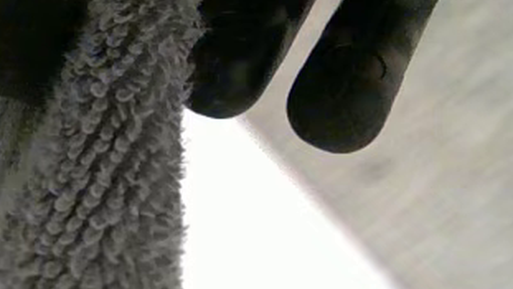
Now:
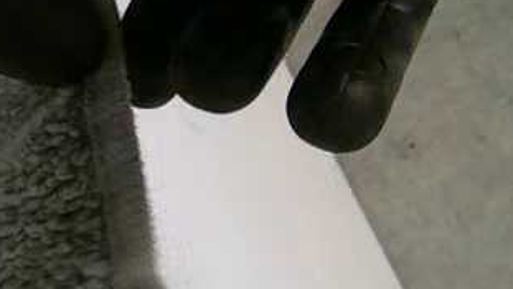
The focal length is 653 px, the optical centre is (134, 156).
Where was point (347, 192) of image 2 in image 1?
[329, 227]
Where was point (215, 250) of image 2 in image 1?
out of view
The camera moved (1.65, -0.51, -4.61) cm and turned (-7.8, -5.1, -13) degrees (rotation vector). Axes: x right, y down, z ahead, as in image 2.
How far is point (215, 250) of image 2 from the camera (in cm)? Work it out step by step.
Match in image 1: out of view, so can't triangulate
Estimated depth ≈ 47.6 cm
